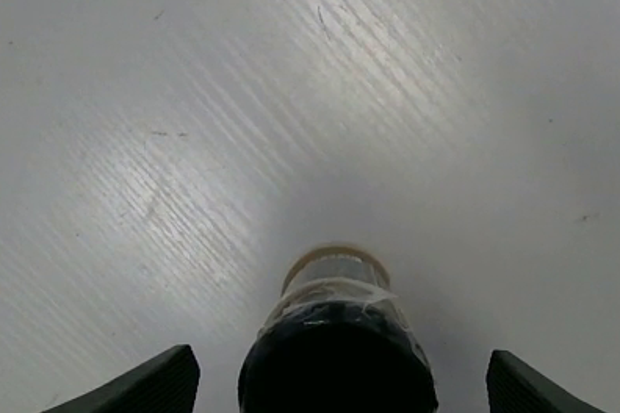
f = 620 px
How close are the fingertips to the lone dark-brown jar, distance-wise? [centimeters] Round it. Approx. 3 cm
